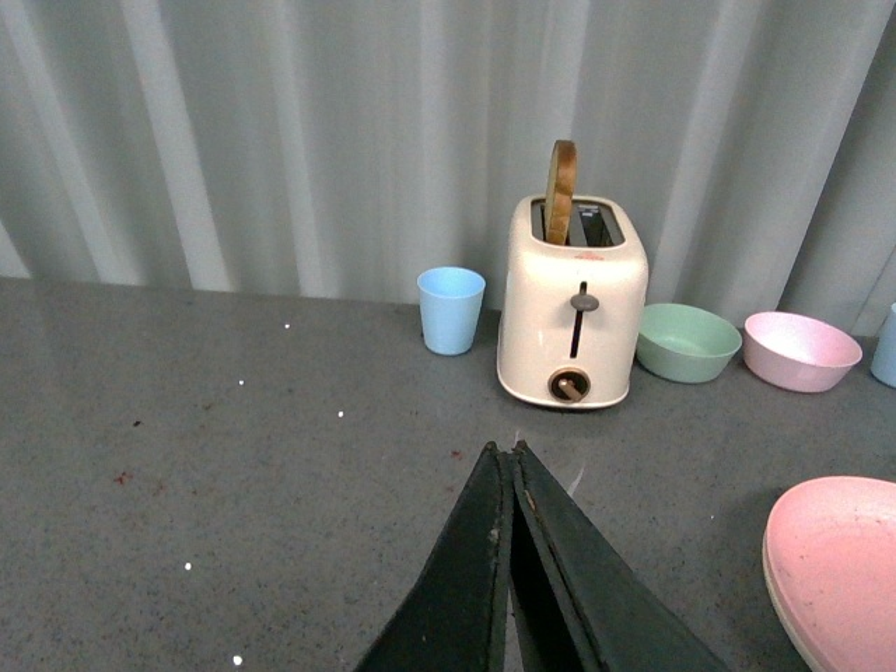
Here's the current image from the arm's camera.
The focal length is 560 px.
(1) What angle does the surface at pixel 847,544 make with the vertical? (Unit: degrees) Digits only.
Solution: 80
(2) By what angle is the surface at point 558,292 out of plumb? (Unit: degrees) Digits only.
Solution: 8
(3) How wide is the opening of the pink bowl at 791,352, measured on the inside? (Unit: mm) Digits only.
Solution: 118
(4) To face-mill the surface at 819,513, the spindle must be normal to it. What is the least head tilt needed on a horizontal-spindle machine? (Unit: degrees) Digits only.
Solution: 38
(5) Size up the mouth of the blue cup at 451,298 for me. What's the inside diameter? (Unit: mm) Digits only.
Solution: 72
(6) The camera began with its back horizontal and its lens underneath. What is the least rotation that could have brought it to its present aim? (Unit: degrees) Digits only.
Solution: 60
